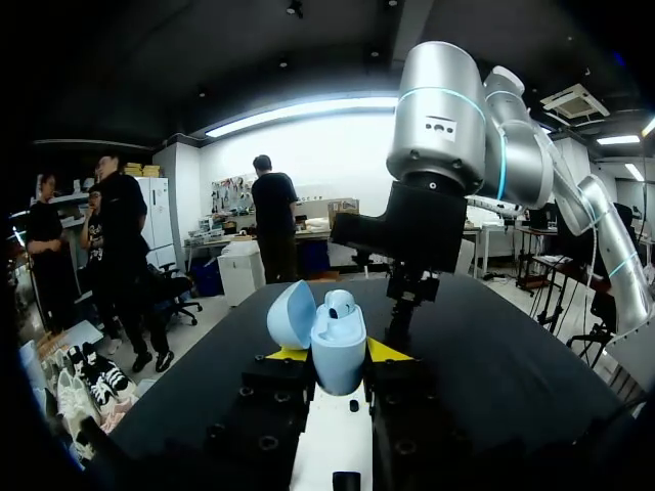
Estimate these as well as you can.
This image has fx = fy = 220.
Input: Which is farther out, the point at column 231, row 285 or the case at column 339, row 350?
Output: The point at column 231, row 285 is the farther one.
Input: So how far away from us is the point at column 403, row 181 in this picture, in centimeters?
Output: It's about 17.9cm away.
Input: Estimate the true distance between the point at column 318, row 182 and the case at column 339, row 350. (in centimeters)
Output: My estimate is 318.0cm.
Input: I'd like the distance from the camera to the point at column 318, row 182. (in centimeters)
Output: 302.8cm from the camera.
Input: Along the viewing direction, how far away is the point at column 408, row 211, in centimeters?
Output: The point at column 408, row 211 sits about 15.6cm away.
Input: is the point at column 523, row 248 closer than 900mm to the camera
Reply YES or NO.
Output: NO
